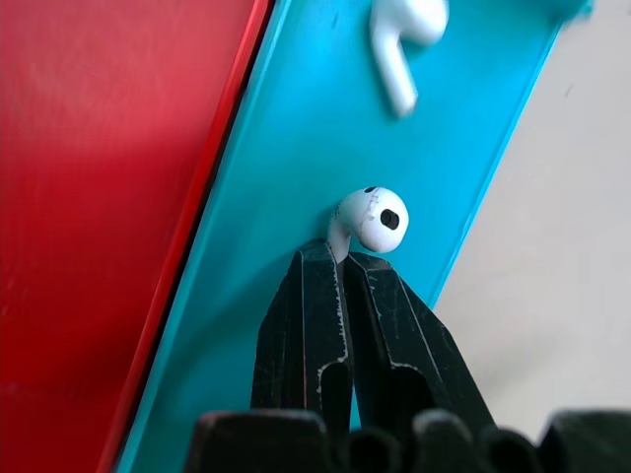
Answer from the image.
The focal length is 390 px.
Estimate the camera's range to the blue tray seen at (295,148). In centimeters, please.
9.6 cm from the camera.
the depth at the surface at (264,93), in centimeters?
Roughly 8.9 cm.
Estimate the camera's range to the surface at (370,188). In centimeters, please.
Somewhere near 9.1 cm.
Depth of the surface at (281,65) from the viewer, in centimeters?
Around 8.9 cm.
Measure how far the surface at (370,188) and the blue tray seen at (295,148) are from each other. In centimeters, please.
2.1 cm or so.
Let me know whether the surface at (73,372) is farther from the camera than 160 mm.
No.
